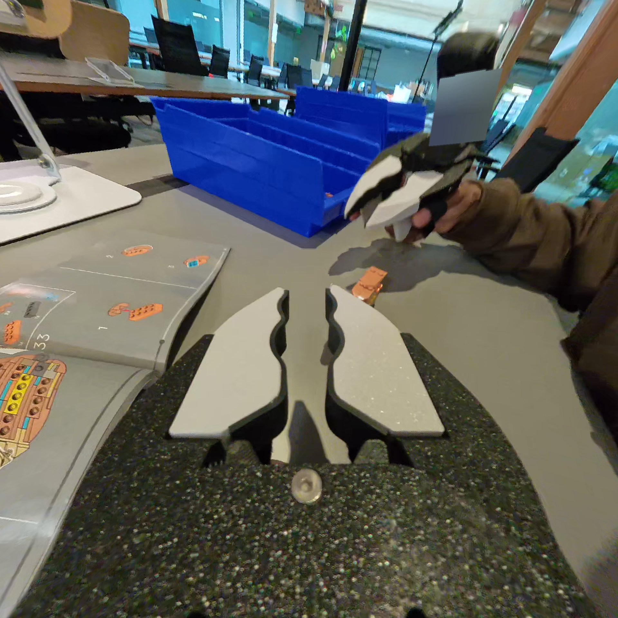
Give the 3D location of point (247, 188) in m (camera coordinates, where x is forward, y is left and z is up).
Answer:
(0.368, 0.088, 0.171)

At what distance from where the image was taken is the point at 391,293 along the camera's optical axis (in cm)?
30.7

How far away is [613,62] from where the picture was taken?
1.043 metres

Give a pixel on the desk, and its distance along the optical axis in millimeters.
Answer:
(468, 351), 257 millimeters

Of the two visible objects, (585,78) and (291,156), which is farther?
(585,78)

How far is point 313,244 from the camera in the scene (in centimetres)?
35.7

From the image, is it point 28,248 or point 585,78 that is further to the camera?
point 585,78

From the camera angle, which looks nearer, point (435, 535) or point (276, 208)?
point (435, 535)

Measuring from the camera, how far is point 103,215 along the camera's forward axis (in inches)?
12.28

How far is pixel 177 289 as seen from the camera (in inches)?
8.86

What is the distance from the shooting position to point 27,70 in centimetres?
120.9

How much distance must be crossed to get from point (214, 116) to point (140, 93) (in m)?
1.515

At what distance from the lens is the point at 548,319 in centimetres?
32.8

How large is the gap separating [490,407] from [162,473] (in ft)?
0.797

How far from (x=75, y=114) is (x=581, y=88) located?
240.0cm

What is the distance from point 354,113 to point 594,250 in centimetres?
53.6

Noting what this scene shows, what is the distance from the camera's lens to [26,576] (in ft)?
0.322

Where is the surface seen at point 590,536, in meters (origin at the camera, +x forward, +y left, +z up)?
(0.157, -0.171, -0.138)
